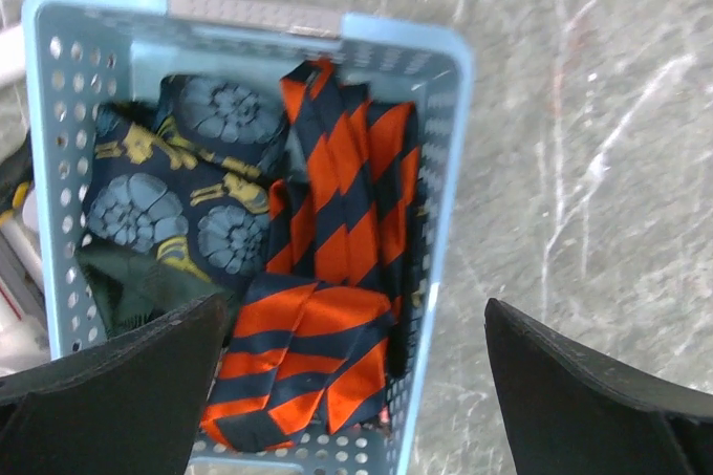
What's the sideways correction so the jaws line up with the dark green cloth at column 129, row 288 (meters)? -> 0.137 m to the left to line up with the dark green cloth at column 129, row 288.
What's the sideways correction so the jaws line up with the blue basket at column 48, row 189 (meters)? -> 0.158 m to the left to line up with the blue basket at column 48, row 189.
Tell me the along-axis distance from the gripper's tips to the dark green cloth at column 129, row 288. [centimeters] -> That'd be 6.9 cm.
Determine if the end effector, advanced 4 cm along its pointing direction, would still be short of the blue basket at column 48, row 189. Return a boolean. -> True
